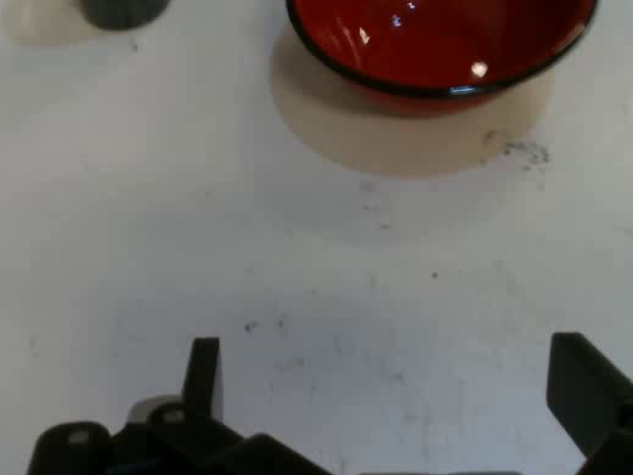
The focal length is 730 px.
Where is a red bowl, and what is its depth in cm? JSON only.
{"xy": [436, 24], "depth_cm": 43.3}
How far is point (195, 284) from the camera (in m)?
0.380
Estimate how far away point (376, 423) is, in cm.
33.3
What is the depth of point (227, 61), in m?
0.452
